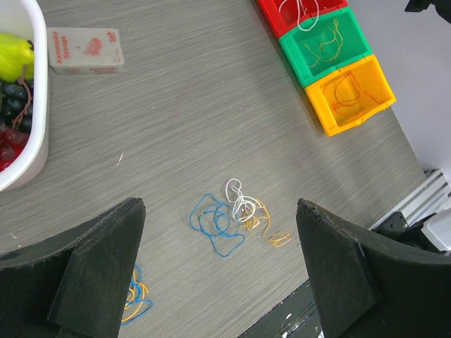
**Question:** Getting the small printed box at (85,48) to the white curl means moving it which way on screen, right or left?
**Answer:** right

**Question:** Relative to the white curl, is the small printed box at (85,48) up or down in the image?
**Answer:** up

